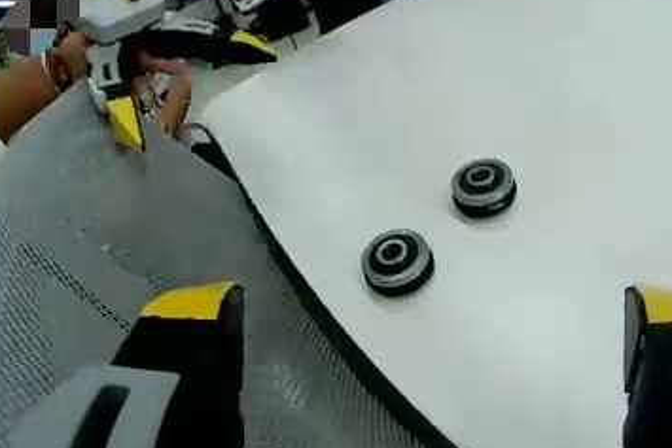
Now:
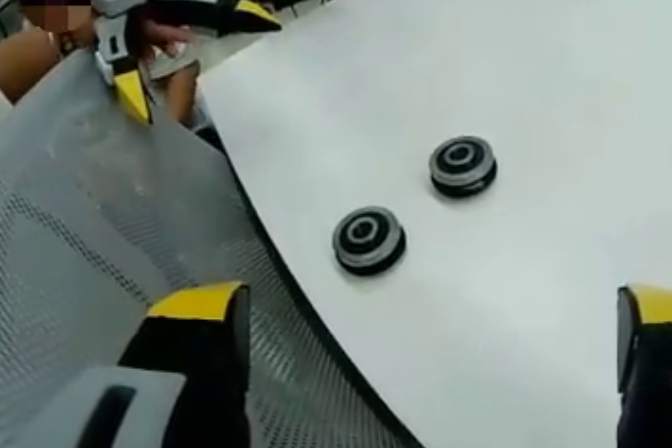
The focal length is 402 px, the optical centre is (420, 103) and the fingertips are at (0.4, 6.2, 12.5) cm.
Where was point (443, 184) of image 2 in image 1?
[465, 204]
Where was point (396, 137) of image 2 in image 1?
[413, 161]
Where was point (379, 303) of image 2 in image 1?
[410, 323]
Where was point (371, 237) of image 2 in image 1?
[401, 258]
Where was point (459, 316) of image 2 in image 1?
[489, 333]
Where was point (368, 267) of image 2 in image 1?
[397, 288]
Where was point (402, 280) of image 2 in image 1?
[431, 300]
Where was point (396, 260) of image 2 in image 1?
[425, 280]
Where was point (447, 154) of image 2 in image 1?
[469, 175]
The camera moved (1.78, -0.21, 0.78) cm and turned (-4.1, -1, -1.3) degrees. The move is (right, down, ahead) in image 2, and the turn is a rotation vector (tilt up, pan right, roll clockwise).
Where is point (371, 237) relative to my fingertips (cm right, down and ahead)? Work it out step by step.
Same point in image 1: (401, 258)
Lens distortion: small
Without the rotation = (401, 258) rotated by (4.1, 1, 1.3) degrees = (405, 225)
Shift in x = 405 - 371 = 34 px
Pixels from centre = 405 - 420 = -15 px
Depth = (focal length · move right - pixels from centre · move ahead) / shift = (402 · 1.78 - (-15) · 0.78) / 34 = (715.56 - (-11.7)) / 34 = 727.26 / 34 = 21.4 cm
Right of the camera ≈ -2.7 cm
Down from the camera ≈ 7.5 cm
Offset = (right, down, depth) - fingertips = (-2.7, 7.5, 21.4) - (0.4, 6.2, 12.5) = (-3.1, 1.3, 8.9) cm
Would the fingertips close on that exact spot? no
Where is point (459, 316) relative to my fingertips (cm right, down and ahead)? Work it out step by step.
Same point in image 1: (489, 333)
Lens distortion: too large to triangulate
Estimated depth ≈ 18.3 cm
Right of the camera ≈ 2.0 cm
Down from the camera ≈ 10.8 cm
Offset = (right, down, depth) - fingertips = (2.0, 10.8, 18.3) - (0.4, 6.2, 12.5) = (1.6, 4.6, 5.8) cm
Would the fingertips close on that exact spot? no
